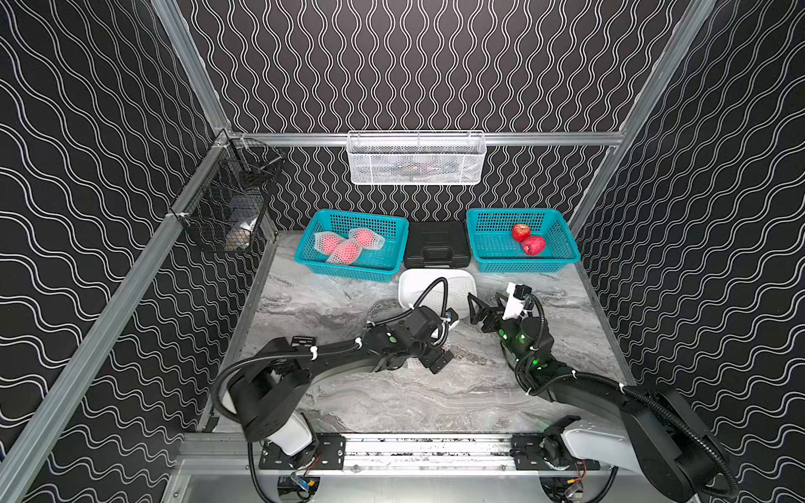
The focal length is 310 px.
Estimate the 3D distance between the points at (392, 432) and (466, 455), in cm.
19.0
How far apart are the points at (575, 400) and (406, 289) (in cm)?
57.8
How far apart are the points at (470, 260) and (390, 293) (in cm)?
30.2
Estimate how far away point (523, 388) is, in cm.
67.0
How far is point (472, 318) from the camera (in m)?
0.78
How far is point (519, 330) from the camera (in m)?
0.66
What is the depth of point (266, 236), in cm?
125.3
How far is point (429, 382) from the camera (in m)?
0.87
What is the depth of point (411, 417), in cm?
81.5
